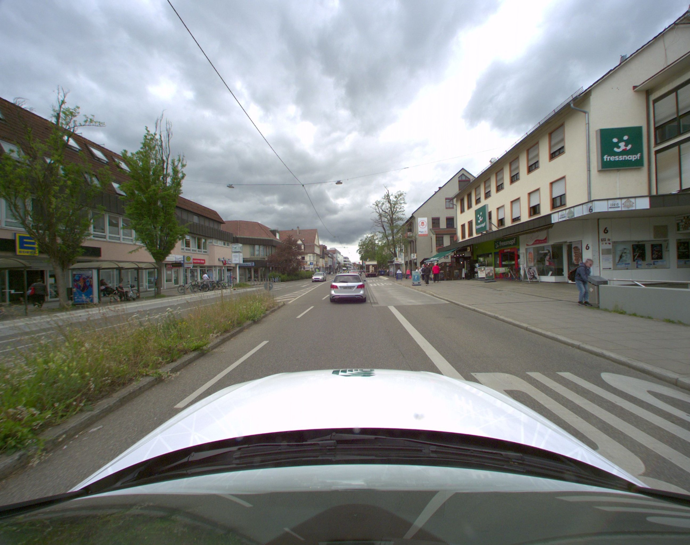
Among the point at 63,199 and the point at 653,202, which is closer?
the point at 653,202

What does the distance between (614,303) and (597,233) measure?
767 centimetres

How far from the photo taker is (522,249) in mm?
18383

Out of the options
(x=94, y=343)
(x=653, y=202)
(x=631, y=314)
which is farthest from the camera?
(x=653, y=202)

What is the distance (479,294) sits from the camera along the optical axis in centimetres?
1273

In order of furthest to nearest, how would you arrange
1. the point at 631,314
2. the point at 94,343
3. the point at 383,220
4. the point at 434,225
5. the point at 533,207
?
the point at 434,225 > the point at 383,220 > the point at 533,207 > the point at 631,314 > the point at 94,343

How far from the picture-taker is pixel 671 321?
5935 mm

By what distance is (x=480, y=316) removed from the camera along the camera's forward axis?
812cm

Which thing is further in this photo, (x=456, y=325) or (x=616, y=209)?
(x=616, y=209)

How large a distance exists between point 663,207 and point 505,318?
1002 centimetres

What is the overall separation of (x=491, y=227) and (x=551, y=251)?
834 cm

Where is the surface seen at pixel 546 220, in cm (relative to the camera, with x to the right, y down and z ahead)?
(1016, -256, 1331)

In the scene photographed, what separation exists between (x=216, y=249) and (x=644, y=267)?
4372 cm

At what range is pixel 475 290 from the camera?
1432cm

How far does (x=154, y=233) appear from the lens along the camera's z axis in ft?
62.4

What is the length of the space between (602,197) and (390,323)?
45.2 ft

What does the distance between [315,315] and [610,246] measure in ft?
48.1

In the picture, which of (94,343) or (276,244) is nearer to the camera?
(94,343)

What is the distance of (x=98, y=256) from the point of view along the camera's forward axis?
2062 cm

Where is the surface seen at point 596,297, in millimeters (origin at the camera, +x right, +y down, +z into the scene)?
(7482, 784, 7830)

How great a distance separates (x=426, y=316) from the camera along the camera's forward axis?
8358 mm

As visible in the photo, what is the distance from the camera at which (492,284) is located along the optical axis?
1757cm

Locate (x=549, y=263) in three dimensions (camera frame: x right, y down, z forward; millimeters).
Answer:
(12277, -467, 15878)
